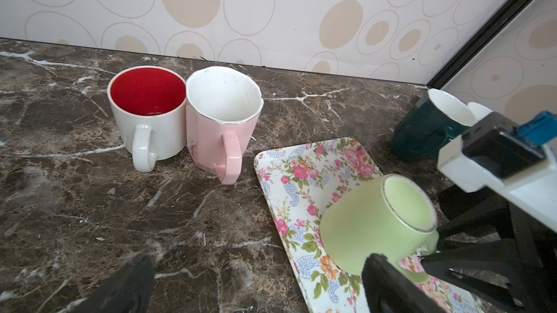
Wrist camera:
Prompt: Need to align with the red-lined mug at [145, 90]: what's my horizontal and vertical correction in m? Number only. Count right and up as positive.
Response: (-0.146, 0.019)

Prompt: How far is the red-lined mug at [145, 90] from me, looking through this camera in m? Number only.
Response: 0.281

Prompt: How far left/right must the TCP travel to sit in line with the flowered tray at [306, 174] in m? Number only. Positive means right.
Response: 0.074

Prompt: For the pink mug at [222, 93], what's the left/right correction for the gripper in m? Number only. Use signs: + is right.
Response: -0.043

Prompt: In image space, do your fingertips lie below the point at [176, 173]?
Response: yes

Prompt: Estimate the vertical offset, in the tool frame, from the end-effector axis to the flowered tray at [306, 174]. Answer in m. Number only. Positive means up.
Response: -0.101

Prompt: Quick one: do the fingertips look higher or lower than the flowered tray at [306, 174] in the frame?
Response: lower

